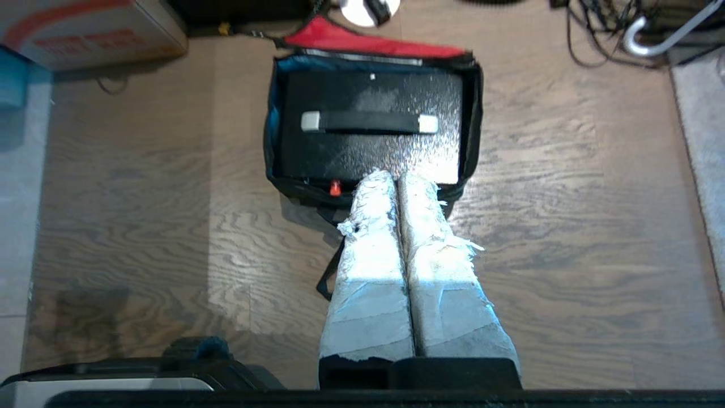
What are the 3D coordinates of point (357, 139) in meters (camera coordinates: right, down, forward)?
(-0.010, -0.095, 0.515)

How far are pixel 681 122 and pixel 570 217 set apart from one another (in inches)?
9.90

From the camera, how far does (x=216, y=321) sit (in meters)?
0.647

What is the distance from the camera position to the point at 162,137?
717mm

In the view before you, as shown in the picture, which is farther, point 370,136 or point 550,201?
point 550,201

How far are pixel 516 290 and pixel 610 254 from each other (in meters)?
0.164

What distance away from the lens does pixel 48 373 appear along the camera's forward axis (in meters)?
0.417

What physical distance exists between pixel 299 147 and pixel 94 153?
0.492m

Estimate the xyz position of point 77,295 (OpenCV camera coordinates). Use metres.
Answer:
(-0.543, 0.167, 0.684)

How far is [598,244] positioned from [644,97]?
0.894ft

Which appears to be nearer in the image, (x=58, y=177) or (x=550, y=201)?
(x=550, y=201)

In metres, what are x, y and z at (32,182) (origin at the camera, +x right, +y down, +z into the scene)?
(-0.673, -0.049, 0.732)

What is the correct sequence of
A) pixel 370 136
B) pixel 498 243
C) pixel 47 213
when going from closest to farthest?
pixel 370 136 < pixel 498 243 < pixel 47 213

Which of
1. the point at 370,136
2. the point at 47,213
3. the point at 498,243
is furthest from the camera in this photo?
the point at 47,213

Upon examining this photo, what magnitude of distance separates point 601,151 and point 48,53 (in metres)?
1.040

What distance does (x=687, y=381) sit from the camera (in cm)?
55.9

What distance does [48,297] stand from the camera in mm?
689

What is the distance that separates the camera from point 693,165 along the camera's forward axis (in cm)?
60.0

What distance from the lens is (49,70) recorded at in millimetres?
764

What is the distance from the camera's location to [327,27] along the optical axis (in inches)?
27.08

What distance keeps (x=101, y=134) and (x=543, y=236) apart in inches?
34.00

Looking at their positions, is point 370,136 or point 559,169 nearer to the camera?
point 370,136

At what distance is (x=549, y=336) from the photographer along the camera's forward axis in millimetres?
585
